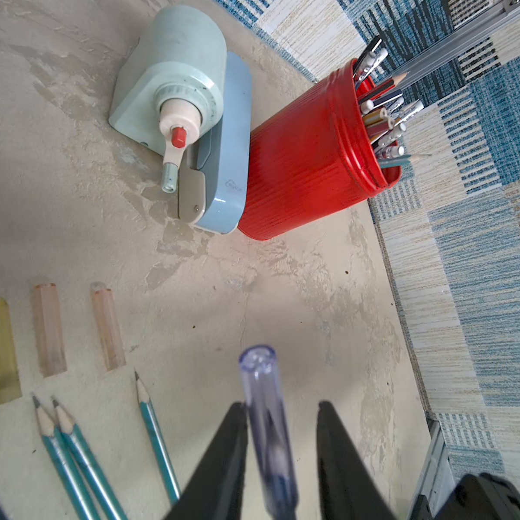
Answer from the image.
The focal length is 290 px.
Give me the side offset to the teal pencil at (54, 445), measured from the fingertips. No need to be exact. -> 5 inches left
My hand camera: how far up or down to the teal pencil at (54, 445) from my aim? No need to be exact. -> 2 inches down
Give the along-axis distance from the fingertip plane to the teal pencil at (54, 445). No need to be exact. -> 1 inch
